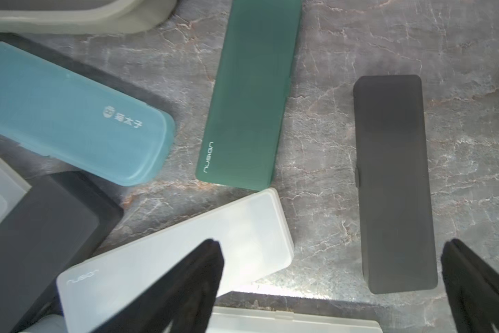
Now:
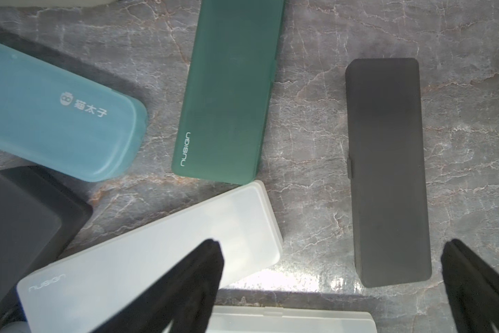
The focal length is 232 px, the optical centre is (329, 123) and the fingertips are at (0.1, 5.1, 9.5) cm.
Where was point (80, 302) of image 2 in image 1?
[108, 298]
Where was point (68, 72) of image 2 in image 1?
[111, 89]
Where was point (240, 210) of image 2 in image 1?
[255, 215]
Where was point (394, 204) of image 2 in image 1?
[400, 212]
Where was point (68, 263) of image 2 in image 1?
[100, 260]
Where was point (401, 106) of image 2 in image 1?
[405, 119]
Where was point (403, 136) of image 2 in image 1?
[407, 147]
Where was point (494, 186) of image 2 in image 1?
out of view
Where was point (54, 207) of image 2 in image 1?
[93, 208]
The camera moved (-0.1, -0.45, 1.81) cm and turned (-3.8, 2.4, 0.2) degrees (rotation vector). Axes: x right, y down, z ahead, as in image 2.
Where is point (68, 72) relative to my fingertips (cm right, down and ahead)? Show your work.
In image 1: (111, 89)
Lens distortion: small
Without the rotation = (111, 89) rotated by (3.8, -2.4, -0.2) degrees = (89, 72)
Shift in x = 89 - 68 = 21 px
Pixels from centre = 89 - 329 = -240 px
Depth = (focal length * move right - pixels from centre * move ahead) / shift = (232 * (-0.1) - (-240) * 1.81) / 21 = (-23.2 - (-434.4)) / 21 = 411.2 / 21 = 19.6 cm
Right of the camera ≈ -22.1 cm
Down from the camera ≈ -3.9 cm
From the fingertips = (right, down, depth) - fingertips = (-22.1, -3.9, 19.6) - (0.1, 5.1, 9.5) = (-22.2, -9.0, 10.1) cm
Between the fingers? no
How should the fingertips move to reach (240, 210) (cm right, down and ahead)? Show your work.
In image 1: (255, 215)
Lens distortion: small, but non-square pixels can throw off triangulation
Depth by eye ≈ 20.2 cm
Right of the camera ≈ -7.7 cm
Down from the camera ≈ 7.1 cm
From the fingertips = (right, down, depth) - fingertips = (-7.7, 7.1, 20.2) - (0.1, 5.1, 9.5) = (-7.8, 2.0, 10.7) cm
Between the fingers? no
